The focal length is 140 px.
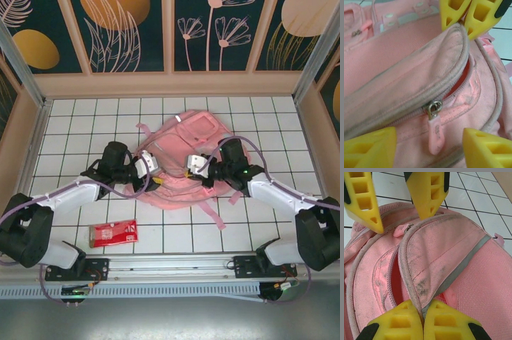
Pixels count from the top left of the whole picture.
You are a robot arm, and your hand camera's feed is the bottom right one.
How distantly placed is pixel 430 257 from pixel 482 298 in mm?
98

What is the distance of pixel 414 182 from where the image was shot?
14.6cm

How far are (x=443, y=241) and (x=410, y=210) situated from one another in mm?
74

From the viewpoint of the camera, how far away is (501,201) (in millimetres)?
519

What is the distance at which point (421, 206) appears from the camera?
14.6 centimetres

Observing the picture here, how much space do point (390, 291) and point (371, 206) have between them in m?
0.072

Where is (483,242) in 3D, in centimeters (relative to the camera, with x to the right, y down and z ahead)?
(8.4, -2.0, 21.7)

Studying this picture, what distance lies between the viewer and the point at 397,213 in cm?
16.4

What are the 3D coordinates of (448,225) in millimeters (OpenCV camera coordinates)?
(22, -33, 150)

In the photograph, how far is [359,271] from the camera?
0.393 feet

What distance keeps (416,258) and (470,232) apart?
119 millimetres

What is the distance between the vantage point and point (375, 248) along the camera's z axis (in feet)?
0.430

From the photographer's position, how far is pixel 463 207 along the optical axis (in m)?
0.416

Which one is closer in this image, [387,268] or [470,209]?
[387,268]

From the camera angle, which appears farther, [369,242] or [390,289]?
[369,242]

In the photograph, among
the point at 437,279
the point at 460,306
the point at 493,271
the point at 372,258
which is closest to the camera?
the point at 437,279

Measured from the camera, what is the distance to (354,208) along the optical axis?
0.106 m
